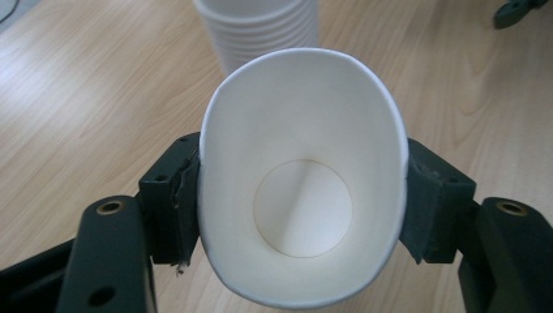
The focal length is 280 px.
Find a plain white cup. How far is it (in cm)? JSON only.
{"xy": [301, 192], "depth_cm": 13.5}
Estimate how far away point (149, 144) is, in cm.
24.1
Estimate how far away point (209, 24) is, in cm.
16.5
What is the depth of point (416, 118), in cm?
22.0
